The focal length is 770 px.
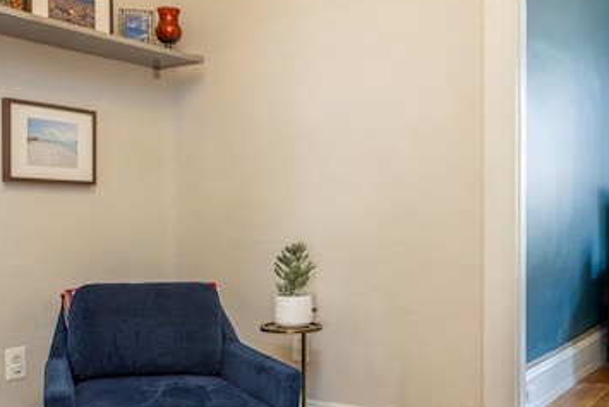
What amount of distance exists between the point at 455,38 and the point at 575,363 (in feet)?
8.30

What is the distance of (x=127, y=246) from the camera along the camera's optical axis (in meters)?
3.48

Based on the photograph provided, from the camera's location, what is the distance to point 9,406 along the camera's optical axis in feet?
9.84

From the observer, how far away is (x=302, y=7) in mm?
3282

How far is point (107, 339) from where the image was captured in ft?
9.43

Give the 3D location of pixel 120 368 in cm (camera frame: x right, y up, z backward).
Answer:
(-68, -61, -287)

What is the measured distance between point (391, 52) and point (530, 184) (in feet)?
4.39

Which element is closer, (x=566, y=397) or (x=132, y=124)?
(x=132, y=124)

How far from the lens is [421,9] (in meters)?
2.97

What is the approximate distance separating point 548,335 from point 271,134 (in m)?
1.97

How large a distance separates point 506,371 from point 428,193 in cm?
73

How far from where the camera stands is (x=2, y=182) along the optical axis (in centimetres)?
299

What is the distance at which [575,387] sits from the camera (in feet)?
14.5

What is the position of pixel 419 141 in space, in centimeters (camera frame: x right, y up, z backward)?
(45, 24, -297)

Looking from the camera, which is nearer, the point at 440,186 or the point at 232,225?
the point at 440,186

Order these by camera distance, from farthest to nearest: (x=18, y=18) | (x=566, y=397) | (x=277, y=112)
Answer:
(x=566, y=397) → (x=277, y=112) → (x=18, y=18)

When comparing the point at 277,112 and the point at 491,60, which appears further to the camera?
the point at 277,112

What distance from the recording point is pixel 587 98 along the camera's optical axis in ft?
16.1

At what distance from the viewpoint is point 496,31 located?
2.78 meters

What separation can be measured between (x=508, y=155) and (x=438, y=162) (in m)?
0.28

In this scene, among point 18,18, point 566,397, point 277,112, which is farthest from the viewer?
point 566,397

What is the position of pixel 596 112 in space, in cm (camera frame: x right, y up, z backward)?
(197, 61, -510)

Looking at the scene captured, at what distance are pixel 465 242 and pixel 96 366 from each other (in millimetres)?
1439
